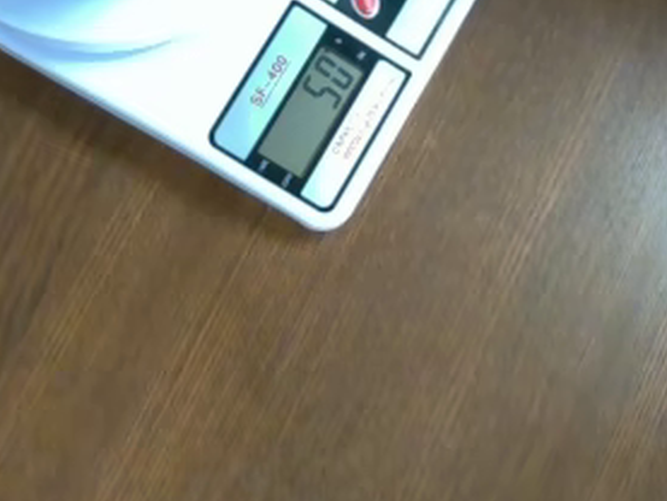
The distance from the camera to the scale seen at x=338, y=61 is 12 in.
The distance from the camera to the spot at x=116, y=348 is 12 in.
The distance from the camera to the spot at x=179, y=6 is 12 in.
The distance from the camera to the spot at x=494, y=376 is 12 in.
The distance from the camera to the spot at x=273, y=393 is 12 in.
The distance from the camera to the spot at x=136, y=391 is 12 in.
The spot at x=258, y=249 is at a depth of 12 in.
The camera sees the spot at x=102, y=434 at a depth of 12 in.
